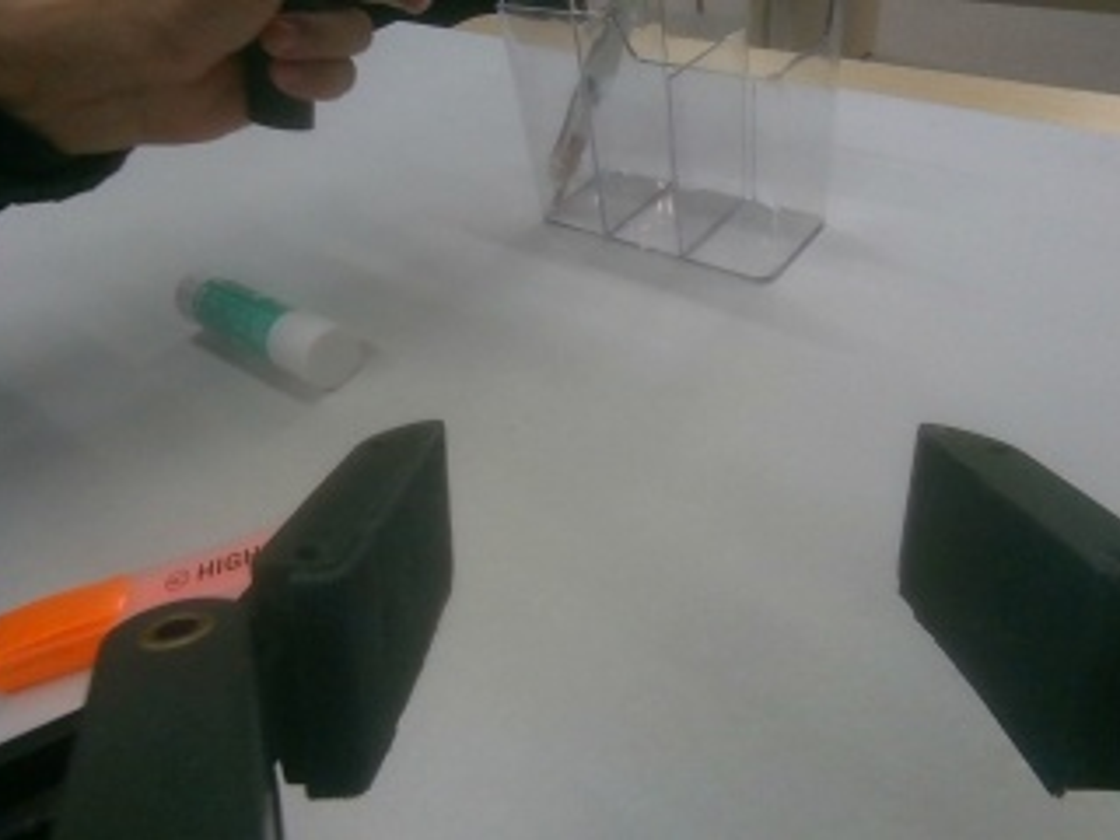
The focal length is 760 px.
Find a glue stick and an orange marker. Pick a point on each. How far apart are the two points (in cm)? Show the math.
Glue stick: pixel (295, 341), depth ≈ 29.2 cm
Orange marker: pixel (43, 638), depth ≈ 21.6 cm
Gap in the image plane ≈ 10.2 cm
Depth gap = 29.2 - 21.6 = 7.6 cm
Straight-line distance = √(gap in the image plane² + depth gap²) = √(10.2² + 7.6²) = 12.7 cm
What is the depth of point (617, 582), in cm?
22.3
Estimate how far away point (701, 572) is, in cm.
22.3
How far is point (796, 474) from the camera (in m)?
0.245
